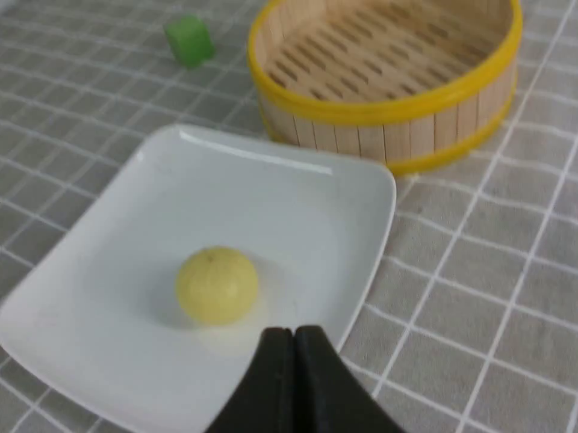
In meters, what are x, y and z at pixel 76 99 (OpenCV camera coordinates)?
(-0.217, -0.120, 0.548)

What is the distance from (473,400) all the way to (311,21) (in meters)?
0.329

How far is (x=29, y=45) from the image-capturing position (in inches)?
25.20

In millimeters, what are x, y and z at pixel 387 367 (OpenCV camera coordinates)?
(54, 84, 306)

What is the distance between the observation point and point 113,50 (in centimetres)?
59.6

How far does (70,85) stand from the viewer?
0.568 meters

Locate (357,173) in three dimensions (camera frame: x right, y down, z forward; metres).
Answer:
(0.048, -0.030, 0.386)

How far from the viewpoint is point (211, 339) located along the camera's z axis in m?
0.339

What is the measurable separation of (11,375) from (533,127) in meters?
0.395

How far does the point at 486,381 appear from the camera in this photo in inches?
11.48

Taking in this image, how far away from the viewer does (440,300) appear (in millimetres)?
327

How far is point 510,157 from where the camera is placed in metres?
0.386

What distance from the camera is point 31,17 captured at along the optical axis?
0.690 metres

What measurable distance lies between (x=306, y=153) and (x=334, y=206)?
0.050 metres

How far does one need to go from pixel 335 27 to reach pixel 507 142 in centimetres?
17.3

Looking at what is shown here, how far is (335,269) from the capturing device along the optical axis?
355 millimetres

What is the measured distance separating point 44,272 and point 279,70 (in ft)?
0.783

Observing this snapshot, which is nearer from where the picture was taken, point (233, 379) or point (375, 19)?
point (233, 379)

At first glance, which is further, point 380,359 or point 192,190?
point 192,190

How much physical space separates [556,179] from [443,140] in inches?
2.95

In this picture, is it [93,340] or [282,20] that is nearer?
[93,340]
